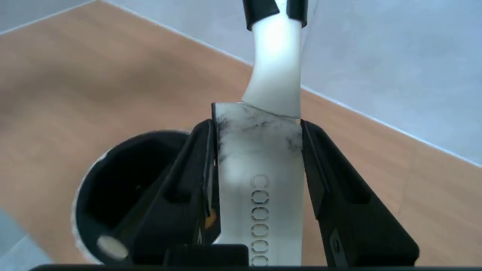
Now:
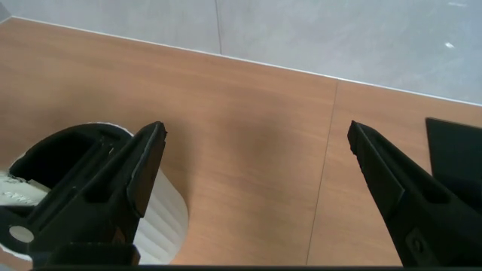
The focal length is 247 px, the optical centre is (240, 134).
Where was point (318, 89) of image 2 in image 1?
[394, 146]
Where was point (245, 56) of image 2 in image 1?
[320, 90]
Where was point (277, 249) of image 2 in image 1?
out of view
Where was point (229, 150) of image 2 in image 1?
hidden
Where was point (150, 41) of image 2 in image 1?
[225, 50]
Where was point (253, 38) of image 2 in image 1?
[336, 75]
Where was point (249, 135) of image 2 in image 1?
hidden
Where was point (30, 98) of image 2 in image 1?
[103, 80]
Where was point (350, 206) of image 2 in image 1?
out of view
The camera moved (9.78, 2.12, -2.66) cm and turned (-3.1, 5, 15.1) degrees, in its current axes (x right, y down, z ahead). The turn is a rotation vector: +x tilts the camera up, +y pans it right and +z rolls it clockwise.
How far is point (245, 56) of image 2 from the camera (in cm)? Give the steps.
Same point in image 1: (320, 90)
Lens distortion: small
Corrected for the turn = (320, 90) rotated by (3.1, -5, -15.1) degrees = (282, 61)
Shift in x = 282 - 245 = 37 px
Pixels from centre = 282 - 240 = 42 px
Depth = (focal length · move right - pixels from centre · move ahead) / shift = (247 · 9.78 - 42 · (-2.66)) / 37 = (2415.66 - (-111.72)) / 37 = 2527.38 / 37 = 68.3 cm
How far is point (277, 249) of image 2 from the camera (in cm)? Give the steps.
Same point in image 1: out of view, so can't triangulate
Estimated depth ≈ 38.5 cm
